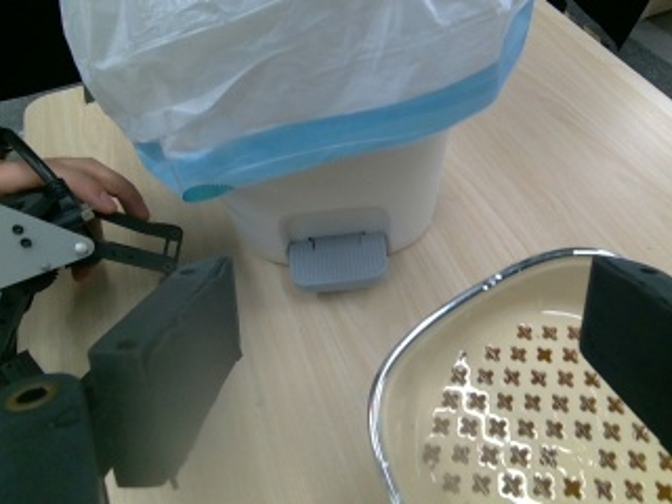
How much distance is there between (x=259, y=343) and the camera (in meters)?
0.32

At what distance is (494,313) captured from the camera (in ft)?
0.65

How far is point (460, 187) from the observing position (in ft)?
1.26

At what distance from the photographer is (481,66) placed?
177 mm

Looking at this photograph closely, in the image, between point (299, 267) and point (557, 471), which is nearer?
point (557, 471)

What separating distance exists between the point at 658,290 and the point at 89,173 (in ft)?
1.02

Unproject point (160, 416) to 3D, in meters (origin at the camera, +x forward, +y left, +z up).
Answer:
(0.068, 0.025, -0.024)

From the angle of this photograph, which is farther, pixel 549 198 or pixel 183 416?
pixel 549 198

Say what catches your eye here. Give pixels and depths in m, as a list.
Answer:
- perforated insert (513, 418): 0.180 m

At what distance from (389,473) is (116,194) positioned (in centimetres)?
24.9

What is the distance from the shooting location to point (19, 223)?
0.786ft

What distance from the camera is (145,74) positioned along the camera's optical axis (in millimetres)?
177

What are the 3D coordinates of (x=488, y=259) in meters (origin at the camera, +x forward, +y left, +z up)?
(0.341, -0.117, -0.006)

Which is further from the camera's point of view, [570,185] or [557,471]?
[570,185]

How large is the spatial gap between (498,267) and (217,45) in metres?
0.25

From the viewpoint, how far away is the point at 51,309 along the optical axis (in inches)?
13.97

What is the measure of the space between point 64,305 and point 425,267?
0.27 metres

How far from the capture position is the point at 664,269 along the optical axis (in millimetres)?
323
